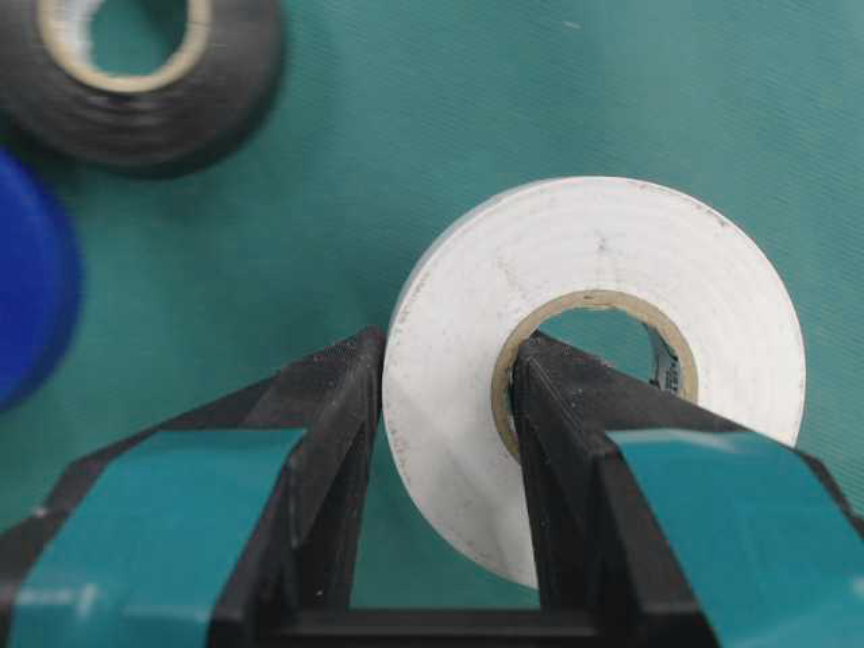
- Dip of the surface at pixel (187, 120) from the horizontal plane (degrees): 1
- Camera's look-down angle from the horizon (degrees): 87
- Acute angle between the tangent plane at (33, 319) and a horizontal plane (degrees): 1
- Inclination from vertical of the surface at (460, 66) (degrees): 90
